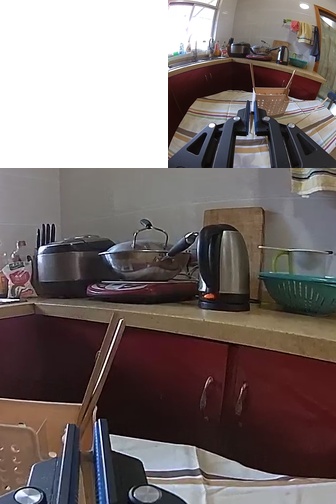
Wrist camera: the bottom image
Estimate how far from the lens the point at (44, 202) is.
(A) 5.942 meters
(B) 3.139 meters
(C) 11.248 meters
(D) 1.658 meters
(D)
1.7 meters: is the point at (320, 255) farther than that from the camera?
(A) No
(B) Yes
(A)
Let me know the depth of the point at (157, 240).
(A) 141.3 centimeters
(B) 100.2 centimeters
(B)
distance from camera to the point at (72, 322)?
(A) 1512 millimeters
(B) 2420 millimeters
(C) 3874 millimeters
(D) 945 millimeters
(D)
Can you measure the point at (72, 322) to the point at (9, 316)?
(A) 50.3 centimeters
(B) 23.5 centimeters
(B)
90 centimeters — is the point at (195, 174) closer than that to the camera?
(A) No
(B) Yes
(A)
